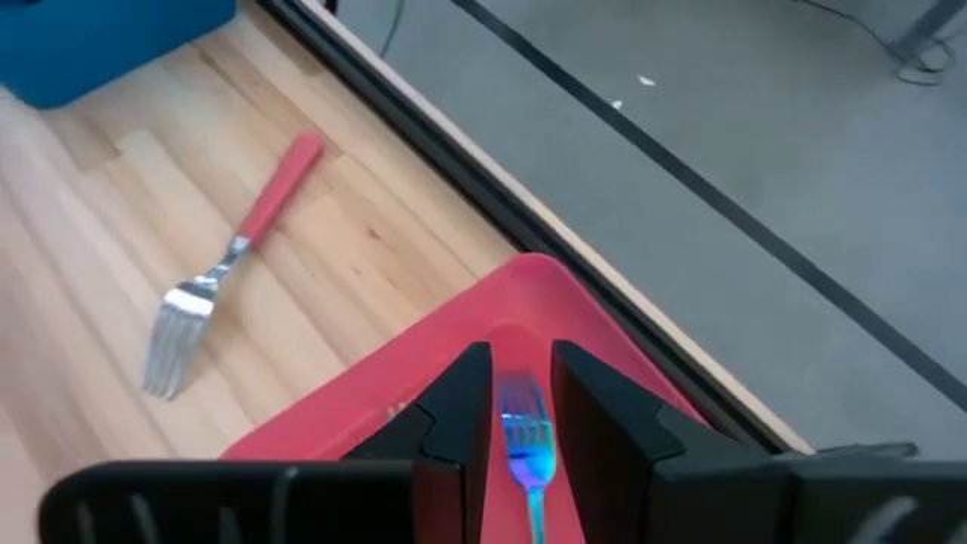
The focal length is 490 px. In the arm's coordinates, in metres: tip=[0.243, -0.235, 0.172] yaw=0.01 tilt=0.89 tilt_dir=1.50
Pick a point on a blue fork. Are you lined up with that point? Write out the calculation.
Blue fork: pixel (526, 438)
Where the gripper would land if lowered straight down: (467, 475)
Error right in the picture ≈ 0.027 m
Error up in the picture ≈ 0.014 m
Picture right, in the arm's axes = (cos(yaw), sin(yaw)) = (cos(0.01), sin(0.01)) = (1.000, 0.010)
Picture up, in the arm's axes = (-sin(yaw), cos(yaw)) = (-0.010, 1.000)
Move = error right × picture right + error up × picture up = 0.027 × (1.000, 0.010) + 0.014 × (-0.010, 1.000) = (0.027, 0.014) m
Target = tip + move = (0.243, -0.235) + (0.027, 0.014) = (0.270, -0.221) m
Distance to move = √(0.027² + 0.014²) = 0.030 m
Lined up (within 0.02 m)? 0.030 ≥ 0.02, so no
